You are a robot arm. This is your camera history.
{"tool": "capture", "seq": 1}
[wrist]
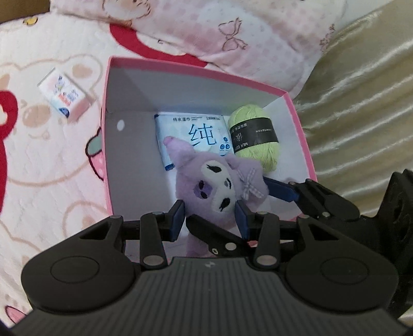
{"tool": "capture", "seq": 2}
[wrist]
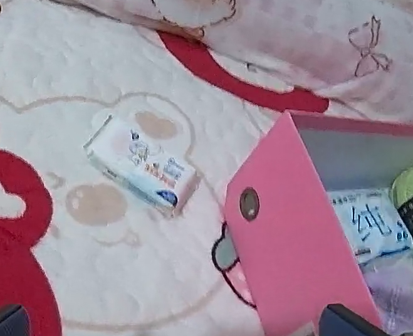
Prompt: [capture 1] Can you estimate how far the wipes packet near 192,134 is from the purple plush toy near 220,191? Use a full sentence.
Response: The direct distance between the purple plush toy near 220,191 and the wipes packet near 192,134 works out to 156 mm.

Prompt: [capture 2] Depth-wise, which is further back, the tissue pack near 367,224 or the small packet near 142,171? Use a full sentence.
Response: For the tissue pack near 367,224 versus the small packet near 142,171, the deeper object is the tissue pack.

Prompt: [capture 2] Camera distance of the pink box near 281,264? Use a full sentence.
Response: Relative to the camera, the pink box near 281,264 sits at a depth of 319 mm.

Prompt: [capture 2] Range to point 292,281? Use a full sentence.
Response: Looking through the camera, point 292,281 is about 306 mm away.

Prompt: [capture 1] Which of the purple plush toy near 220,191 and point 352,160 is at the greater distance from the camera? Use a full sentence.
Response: For the purple plush toy near 220,191 versus point 352,160, the deeper object is point 352,160.

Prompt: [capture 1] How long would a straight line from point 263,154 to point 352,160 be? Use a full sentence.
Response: The straight-line distance between point 263,154 and point 352,160 is 447 mm.

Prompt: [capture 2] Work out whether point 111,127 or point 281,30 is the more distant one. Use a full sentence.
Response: Between point 111,127 and point 281,30, the object deeper in the scene is point 281,30.

